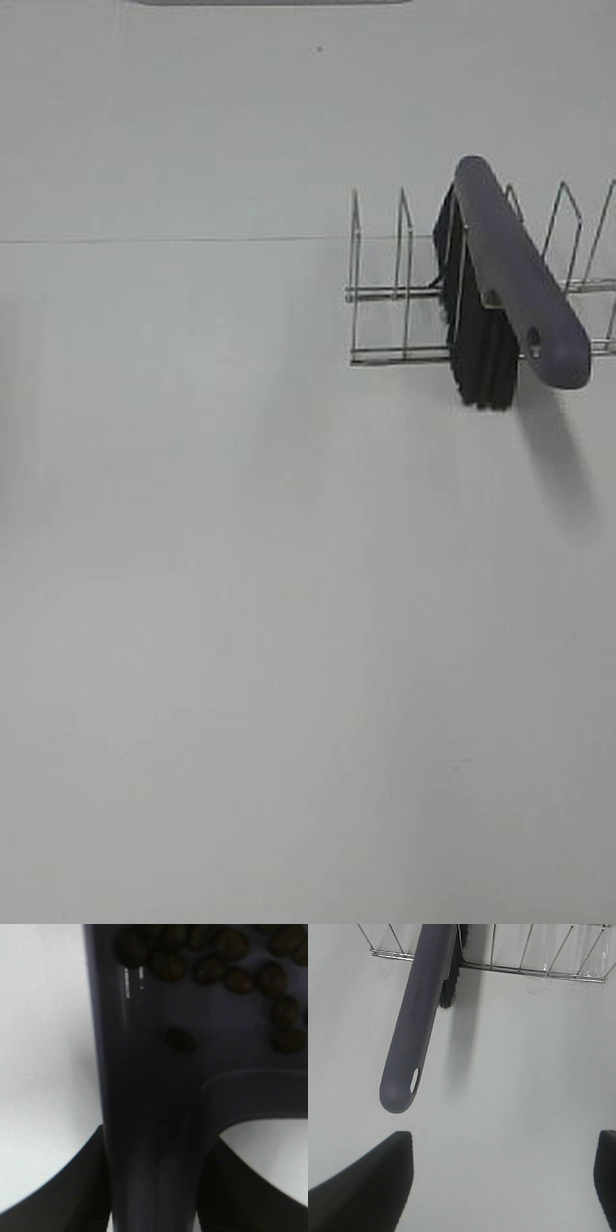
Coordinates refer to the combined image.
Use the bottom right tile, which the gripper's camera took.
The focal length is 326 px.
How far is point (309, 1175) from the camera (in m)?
0.383
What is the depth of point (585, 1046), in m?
0.415
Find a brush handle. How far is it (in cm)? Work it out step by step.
Location: (419, 1028)
Edge pixels: (399, 1012), (434, 1021)
Span in pixels = sqrt((434 - 399)^2 + (1021 - 1012)^2) = 36 px
Physical span: about 3.0 cm
Distance = focal length * physical span / span in pixels = 326 * 3.0 / 36 = 27.2 cm
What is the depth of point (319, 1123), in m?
0.389
